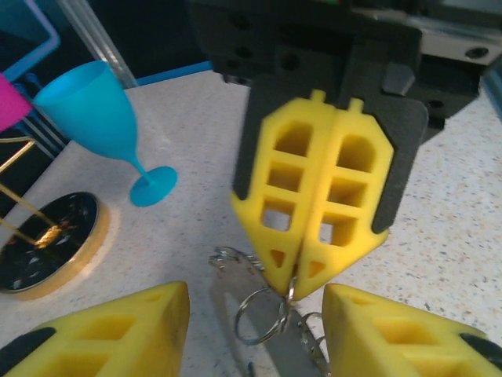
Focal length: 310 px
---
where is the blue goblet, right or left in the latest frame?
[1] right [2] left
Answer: 2
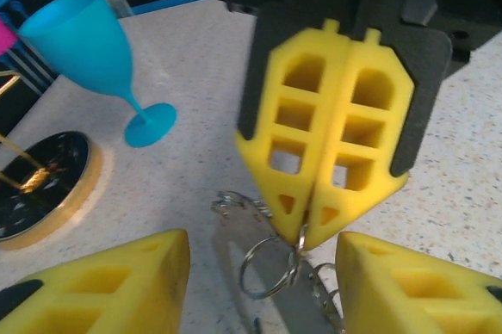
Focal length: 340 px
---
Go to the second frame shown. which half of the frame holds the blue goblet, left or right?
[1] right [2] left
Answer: 2
